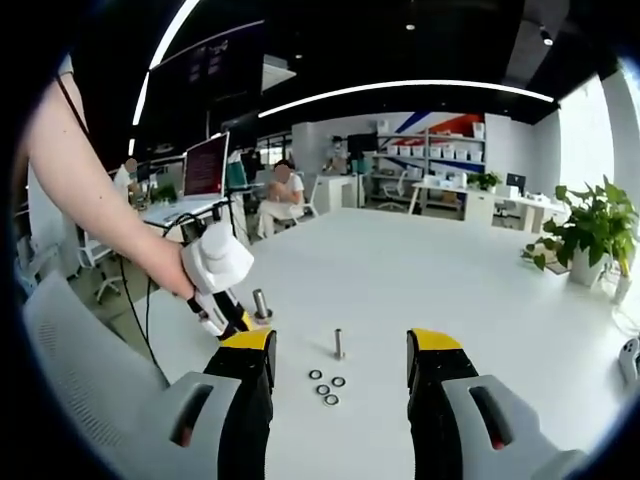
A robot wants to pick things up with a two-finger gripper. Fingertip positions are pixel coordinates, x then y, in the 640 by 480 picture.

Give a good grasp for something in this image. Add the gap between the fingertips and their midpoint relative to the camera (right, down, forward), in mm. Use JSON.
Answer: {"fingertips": [[248, 311], [273, 298]], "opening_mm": 59, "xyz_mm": [-139, 124, 360]}

